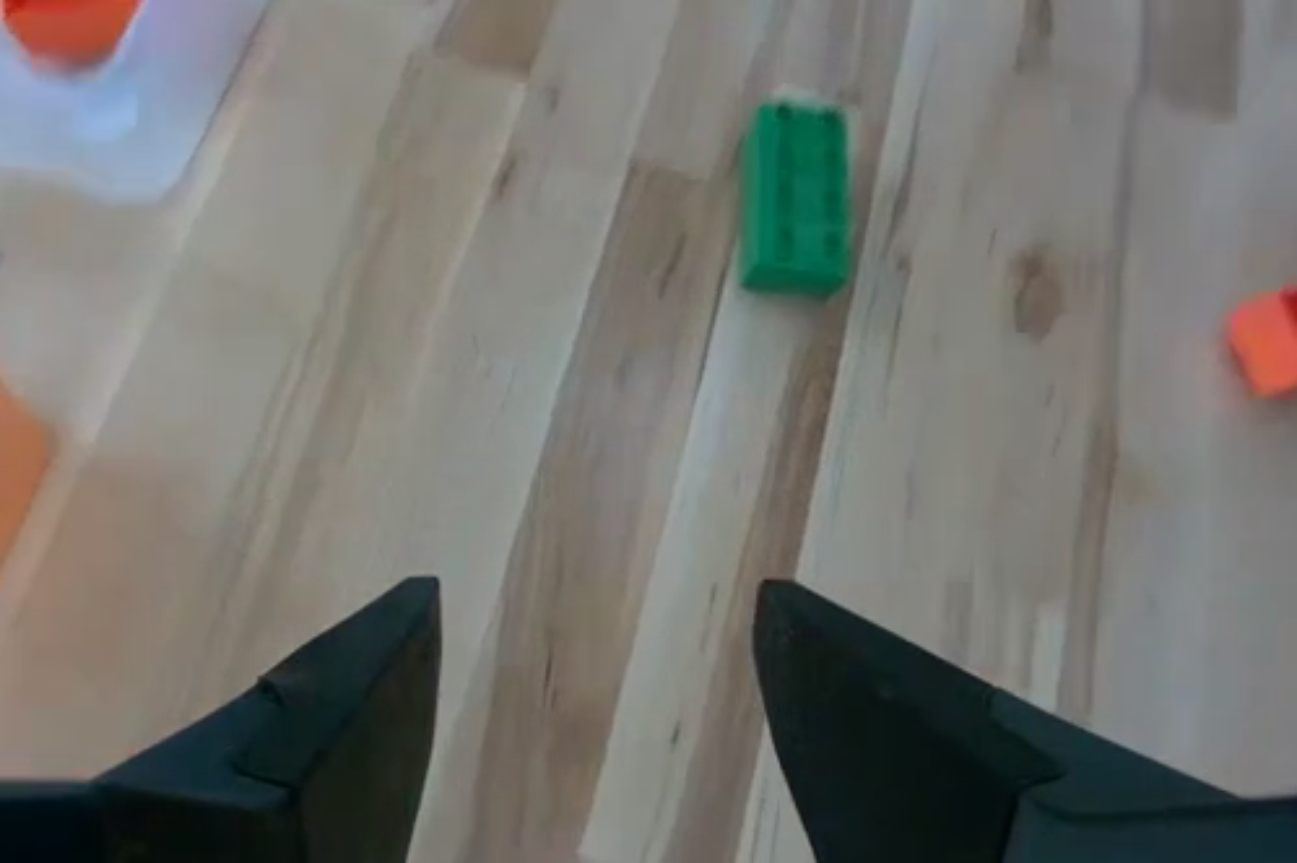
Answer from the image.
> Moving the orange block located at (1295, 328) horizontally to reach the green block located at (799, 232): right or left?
left
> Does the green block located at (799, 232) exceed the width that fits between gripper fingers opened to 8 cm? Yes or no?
no
